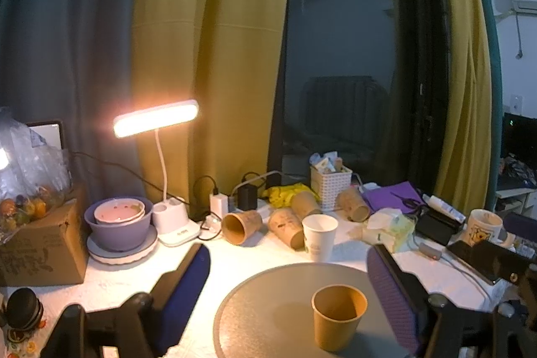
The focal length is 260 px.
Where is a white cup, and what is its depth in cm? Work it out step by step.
Location: (319, 228)
Endpoints: (320, 213), (320, 262)
Size in the image = 262 - 213 = 49 px
True size ≈ 10.0 cm
Depth = focal length × true size / size in the image = 260 × 10.0 / 49 = 53.1 cm
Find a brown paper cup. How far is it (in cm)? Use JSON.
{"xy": [340, 307], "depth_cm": 32.0}
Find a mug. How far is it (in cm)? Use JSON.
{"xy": [484, 224], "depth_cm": 46.3}
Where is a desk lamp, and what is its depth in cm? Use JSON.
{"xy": [175, 229], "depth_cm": 56.1}
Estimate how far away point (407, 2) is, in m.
1.011
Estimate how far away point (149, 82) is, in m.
0.446
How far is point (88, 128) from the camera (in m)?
0.446
